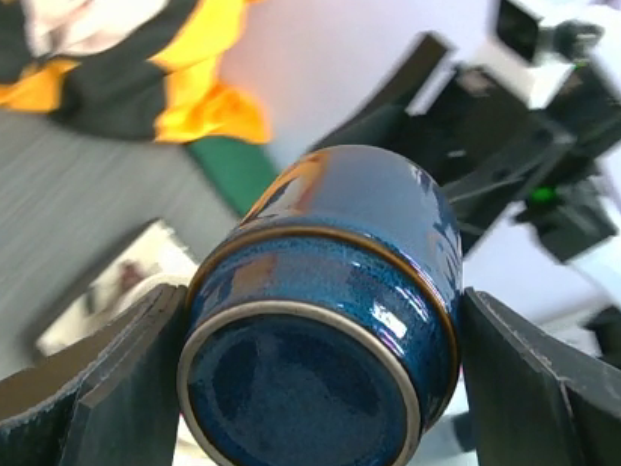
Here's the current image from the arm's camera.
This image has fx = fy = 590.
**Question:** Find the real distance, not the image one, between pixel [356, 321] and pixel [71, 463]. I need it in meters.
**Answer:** about 0.052 meters

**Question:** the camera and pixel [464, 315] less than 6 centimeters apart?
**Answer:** nope

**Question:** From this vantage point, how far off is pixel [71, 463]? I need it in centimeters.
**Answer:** about 7.6 centimeters

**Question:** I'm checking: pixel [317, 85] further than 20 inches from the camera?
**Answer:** yep

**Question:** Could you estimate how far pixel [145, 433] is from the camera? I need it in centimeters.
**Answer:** about 10.5 centimeters

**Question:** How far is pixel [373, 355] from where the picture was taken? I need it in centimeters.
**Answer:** about 10.9 centimeters

